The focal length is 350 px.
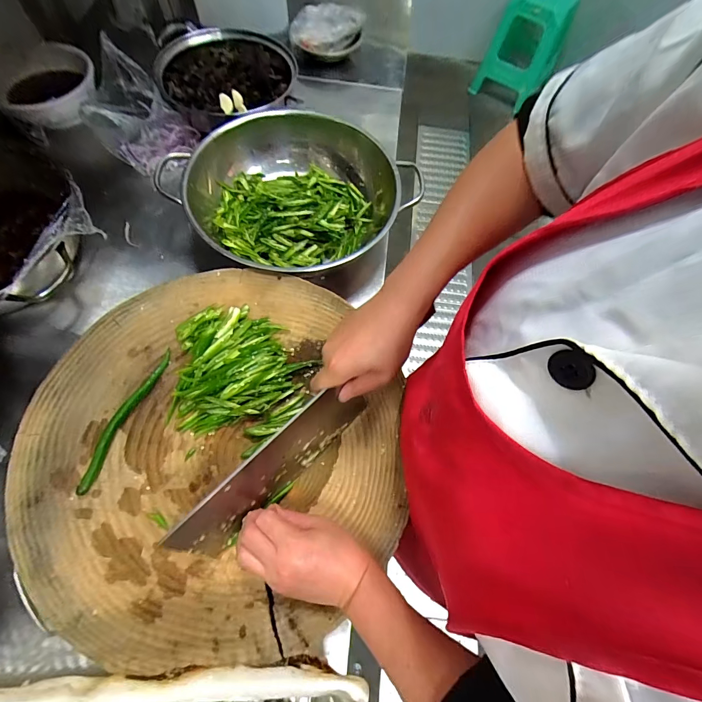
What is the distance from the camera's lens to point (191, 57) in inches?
30.78

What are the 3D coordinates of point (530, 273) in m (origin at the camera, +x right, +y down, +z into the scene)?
(0.104, -0.045, 0.202)

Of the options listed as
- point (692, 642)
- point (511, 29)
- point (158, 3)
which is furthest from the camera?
point (511, 29)

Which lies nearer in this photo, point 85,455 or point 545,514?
point 545,514

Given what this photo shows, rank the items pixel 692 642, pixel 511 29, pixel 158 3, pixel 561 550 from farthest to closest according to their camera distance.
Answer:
pixel 511 29 > pixel 158 3 > pixel 561 550 > pixel 692 642

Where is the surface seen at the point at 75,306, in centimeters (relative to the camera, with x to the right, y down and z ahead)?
(-46.4, -7.5, 58.6)

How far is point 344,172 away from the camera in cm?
66.9

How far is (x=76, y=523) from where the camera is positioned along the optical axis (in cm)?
37.5

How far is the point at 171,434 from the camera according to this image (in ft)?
1.37

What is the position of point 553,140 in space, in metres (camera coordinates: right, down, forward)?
(0.158, -0.164, 0.272)

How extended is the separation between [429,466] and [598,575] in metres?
0.12

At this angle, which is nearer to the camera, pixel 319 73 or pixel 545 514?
pixel 545 514

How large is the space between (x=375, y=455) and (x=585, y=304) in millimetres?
306

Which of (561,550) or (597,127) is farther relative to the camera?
(597,127)

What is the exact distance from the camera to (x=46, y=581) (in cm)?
35.1

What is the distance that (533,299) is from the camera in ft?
0.62

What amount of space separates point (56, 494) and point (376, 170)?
0.66 metres

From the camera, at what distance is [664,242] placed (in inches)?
5.70

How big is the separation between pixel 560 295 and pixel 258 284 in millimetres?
406

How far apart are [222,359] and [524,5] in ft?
8.11

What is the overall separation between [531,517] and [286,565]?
0.796 feet

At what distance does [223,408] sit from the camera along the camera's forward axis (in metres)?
0.42

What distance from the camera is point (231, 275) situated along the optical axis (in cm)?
50.3
